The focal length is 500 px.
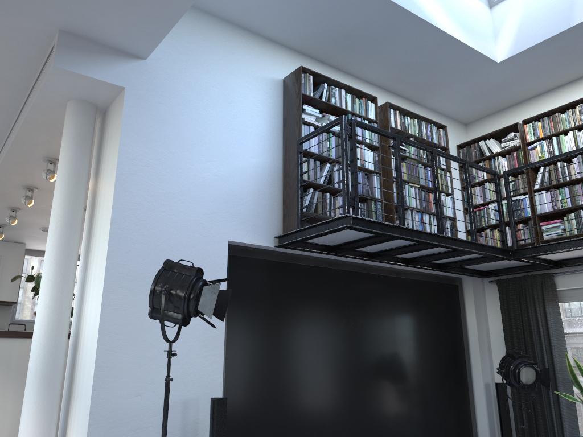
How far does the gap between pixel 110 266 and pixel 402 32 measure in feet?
11.3

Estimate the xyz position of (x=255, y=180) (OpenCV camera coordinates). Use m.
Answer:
(-0.32, -0.16, 4.52)

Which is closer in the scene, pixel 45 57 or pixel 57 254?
pixel 57 254

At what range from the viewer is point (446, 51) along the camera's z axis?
524cm

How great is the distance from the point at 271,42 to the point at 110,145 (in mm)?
1982

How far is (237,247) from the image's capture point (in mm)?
4368

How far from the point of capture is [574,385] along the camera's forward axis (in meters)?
5.26

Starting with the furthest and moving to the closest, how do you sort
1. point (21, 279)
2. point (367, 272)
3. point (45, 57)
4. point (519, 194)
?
point (21, 279)
point (519, 194)
point (367, 272)
point (45, 57)

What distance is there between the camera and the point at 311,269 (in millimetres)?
4811

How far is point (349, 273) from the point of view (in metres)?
5.10

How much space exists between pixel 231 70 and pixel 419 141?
238cm

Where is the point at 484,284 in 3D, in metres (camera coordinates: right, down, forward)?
(2.40, 1.07, 6.25)

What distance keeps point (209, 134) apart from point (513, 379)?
372 cm

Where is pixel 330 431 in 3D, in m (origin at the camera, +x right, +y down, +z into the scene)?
(0.35, 2.08, 4.50)

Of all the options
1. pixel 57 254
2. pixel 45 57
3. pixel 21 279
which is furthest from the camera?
pixel 21 279

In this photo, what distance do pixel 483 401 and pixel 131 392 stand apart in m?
4.10

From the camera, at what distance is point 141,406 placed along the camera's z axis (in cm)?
347

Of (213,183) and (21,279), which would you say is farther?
(21,279)

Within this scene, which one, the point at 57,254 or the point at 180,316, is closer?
the point at 180,316

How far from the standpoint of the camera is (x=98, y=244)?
3.78 m

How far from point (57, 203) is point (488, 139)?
199 inches

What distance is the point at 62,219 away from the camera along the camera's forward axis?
3856mm

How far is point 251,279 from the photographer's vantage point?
4383 millimetres
